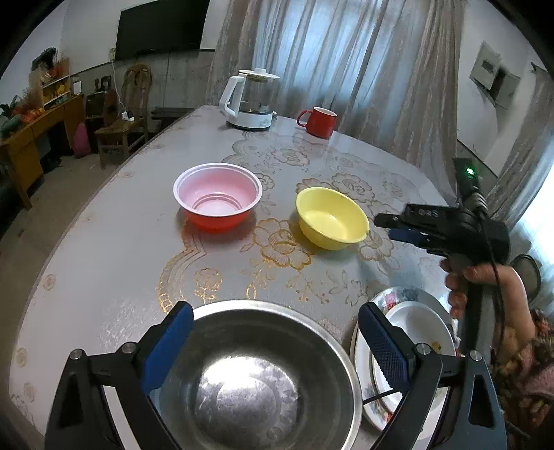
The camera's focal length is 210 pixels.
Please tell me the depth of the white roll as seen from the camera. No white roll in view, so I can't say.
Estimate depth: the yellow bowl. 34.6 centimeters
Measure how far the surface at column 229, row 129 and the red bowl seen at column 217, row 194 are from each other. 31.5 centimeters
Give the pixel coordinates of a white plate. column 418, row 329
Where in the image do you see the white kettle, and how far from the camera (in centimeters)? column 249, row 100, 47.5 centimeters
